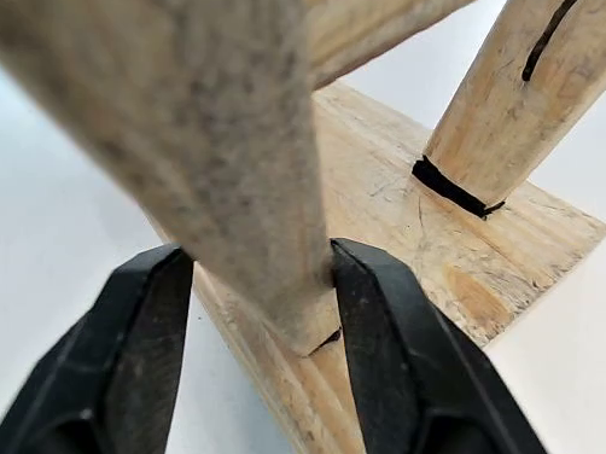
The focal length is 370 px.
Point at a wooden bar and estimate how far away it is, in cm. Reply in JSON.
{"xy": [560, 39], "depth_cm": 10.6}
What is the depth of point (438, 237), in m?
0.16
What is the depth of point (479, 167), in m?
0.16
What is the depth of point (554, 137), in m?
0.13
